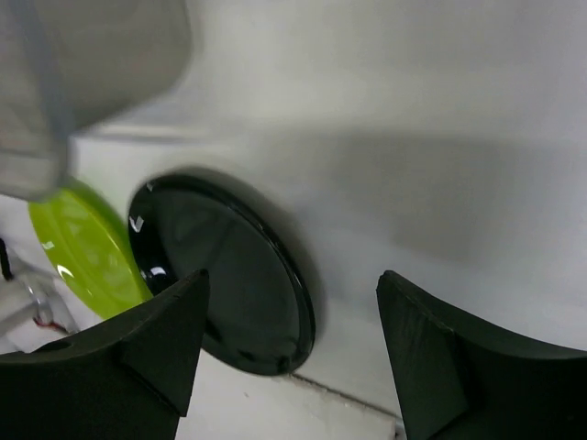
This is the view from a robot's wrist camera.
Q1. Compared with the jaws, is the lime green plate at x=80, y=231 on the left or the right? Return JSON.
A1. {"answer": "left"}

Q2. How far must the arm move sideways so the gripper is aligned with the black plate at x=188, y=225 in millimetres? Return JSON. Positive means right.
A2. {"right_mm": -66}

Q3. After going 160 millimetres forward, am I still short of the lime green plate at x=80, y=231? Return JSON.
A3. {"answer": false}

Q4. How far does the TCP still need to travel forward to reach the level of the black plate at x=188, y=225 in millimetres? Return JSON.
A4. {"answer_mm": 66}

